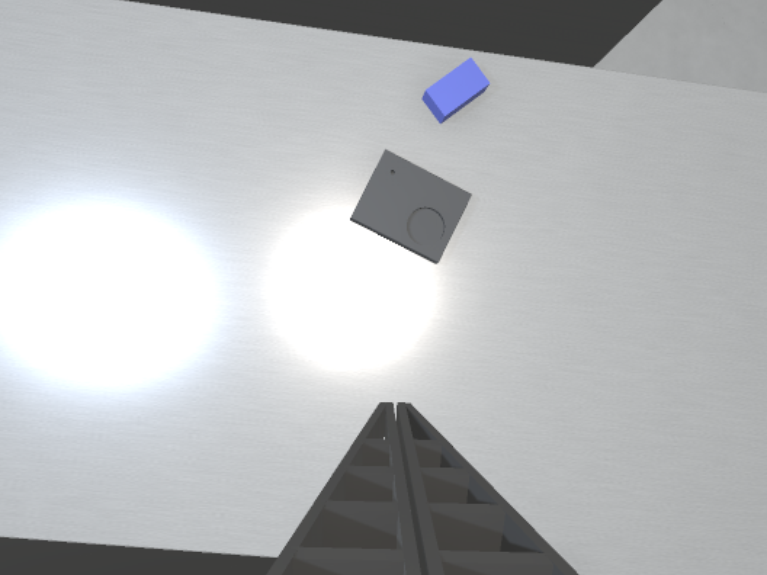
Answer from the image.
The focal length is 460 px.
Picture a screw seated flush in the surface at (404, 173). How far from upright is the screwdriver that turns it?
0 degrees
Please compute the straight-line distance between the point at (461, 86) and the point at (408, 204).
125 mm
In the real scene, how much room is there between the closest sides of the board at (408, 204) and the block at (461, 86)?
53 mm
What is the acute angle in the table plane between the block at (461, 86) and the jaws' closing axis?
38 degrees
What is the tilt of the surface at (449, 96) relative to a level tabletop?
0 degrees
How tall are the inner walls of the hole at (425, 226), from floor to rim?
5 mm
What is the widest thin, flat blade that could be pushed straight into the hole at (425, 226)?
38 mm
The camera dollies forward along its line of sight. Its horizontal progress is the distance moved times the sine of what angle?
9 degrees
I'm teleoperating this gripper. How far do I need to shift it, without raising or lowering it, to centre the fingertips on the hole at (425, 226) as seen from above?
146 mm
